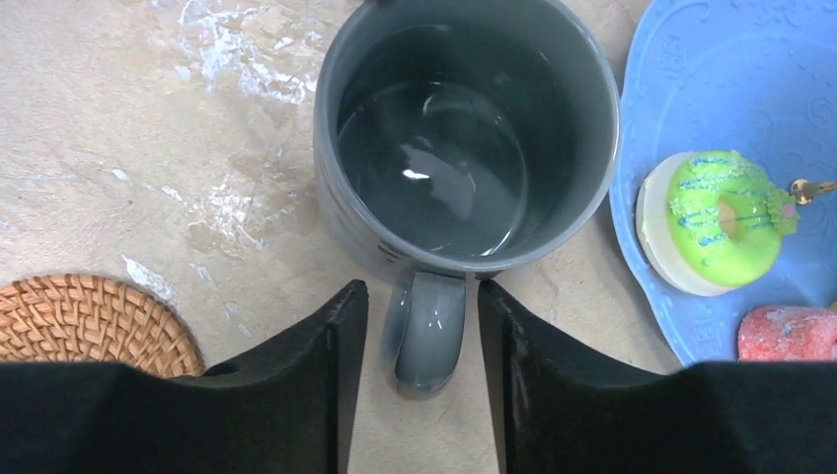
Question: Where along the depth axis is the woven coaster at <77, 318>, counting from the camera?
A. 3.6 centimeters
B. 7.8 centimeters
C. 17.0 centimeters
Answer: C

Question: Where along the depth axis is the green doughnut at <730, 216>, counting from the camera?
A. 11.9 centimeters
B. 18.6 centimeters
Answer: B

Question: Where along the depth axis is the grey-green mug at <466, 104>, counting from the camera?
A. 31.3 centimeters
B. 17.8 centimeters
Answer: B

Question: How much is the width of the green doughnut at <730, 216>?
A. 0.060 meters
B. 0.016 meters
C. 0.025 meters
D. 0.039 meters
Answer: A

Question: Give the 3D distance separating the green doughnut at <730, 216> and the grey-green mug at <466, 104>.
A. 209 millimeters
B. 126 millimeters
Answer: B

